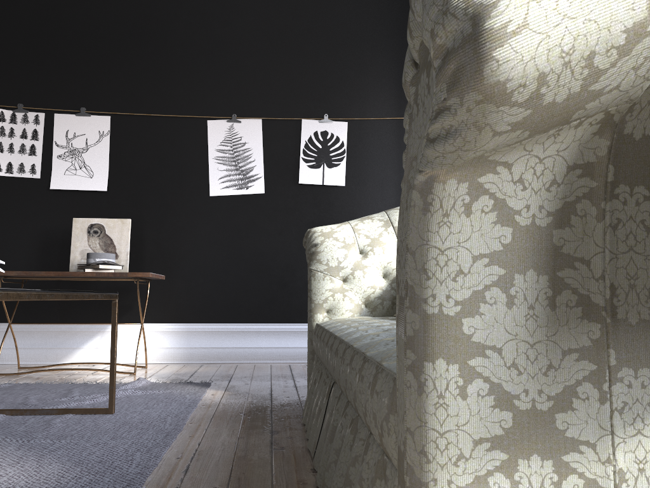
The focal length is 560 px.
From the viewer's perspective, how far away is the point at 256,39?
16.2ft

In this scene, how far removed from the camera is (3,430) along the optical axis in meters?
2.26

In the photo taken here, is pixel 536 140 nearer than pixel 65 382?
Yes

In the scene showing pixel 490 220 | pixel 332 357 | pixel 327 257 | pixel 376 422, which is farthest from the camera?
pixel 327 257

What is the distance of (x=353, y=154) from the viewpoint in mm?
4943

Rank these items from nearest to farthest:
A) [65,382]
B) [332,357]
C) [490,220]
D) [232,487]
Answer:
[490,220] < [232,487] < [332,357] < [65,382]

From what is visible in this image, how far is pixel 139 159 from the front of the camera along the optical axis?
4757 millimetres

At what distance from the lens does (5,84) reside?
4698 mm

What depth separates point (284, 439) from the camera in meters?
2.17

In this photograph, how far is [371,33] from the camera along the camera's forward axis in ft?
16.5

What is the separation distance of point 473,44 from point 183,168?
447 cm

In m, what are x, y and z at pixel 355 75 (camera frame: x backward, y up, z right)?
(-5.00, 1.59, 0.27)

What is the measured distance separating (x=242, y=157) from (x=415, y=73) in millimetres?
4224

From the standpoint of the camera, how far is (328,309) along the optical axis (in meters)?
2.92

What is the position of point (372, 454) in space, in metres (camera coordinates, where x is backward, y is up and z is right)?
(-1.10, -0.39, 0.09)

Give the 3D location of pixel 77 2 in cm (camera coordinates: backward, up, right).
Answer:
(-481, 216, -211)

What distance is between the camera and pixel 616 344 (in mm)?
736

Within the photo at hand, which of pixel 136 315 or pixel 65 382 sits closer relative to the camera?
pixel 65 382

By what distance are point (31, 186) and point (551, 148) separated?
481 centimetres

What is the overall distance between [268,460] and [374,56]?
13.3ft

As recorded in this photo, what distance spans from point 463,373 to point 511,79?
0.37m

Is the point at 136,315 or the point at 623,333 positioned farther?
the point at 136,315

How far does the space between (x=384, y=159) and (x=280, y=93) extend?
42.6 inches
